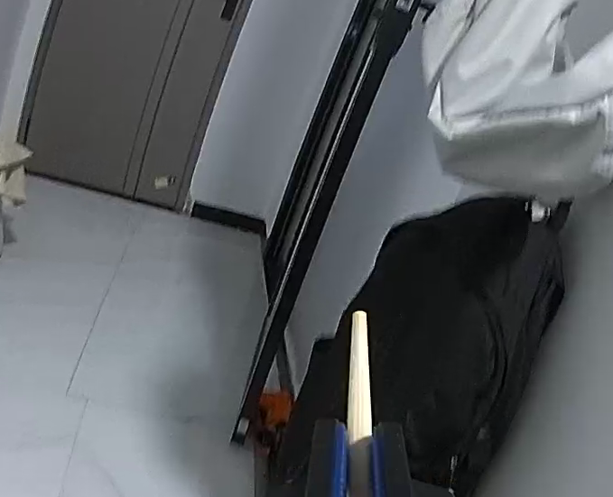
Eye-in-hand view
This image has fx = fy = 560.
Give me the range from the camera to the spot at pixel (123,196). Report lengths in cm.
About 228.1 centimetres.

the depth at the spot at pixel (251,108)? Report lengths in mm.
Looks like 2214 millimetres.

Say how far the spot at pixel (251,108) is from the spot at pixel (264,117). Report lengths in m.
The distance is about 0.067 metres.

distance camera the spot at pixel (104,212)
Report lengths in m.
2.032 metres from the camera.

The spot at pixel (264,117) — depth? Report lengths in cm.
Estimated at 222.9 centimetres.

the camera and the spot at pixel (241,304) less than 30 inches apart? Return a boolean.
False

